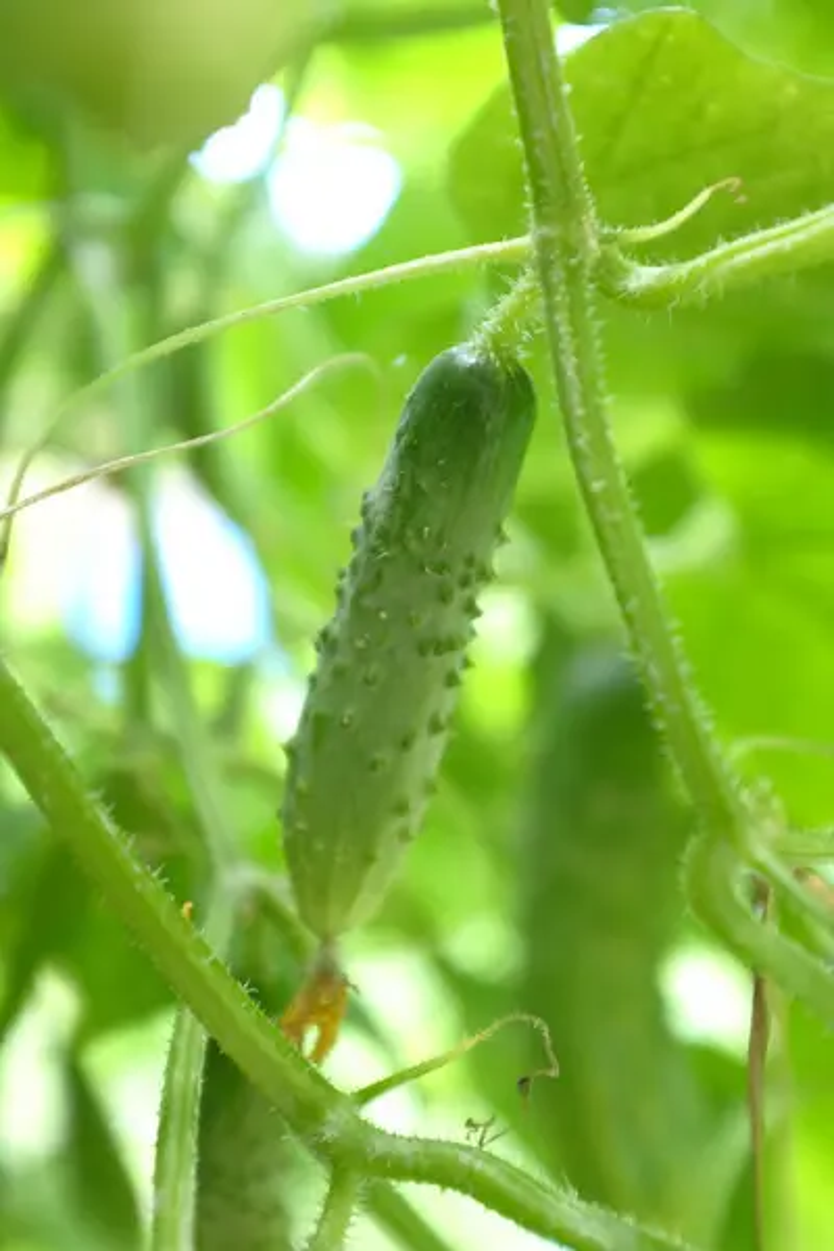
Between the spiny cucumber skin @ column 403, row 634 and point column 703, row 522, what's closest to the camera?

The spiny cucumber skin @ column 403, row 634.

Range to the cucumber @ column 607, row 943 in cm?

57.6 cm.

Work out how far point column 126, row 55 is from the camera's viewpoint. Give it in cm.

47.0 cm.

From this vantage point, how far off is point column 422, row 624 in cm?

41.1 cm.

Could you check if point column 743, row 659 is closer to the camera than 100 cm? Answer yes or no.

Yes.

Could you work out the distance between the spiny cucumber skin @ column 403, row 634 and the cucumber @ column 607, row 943 in cm?

18.1 cm.

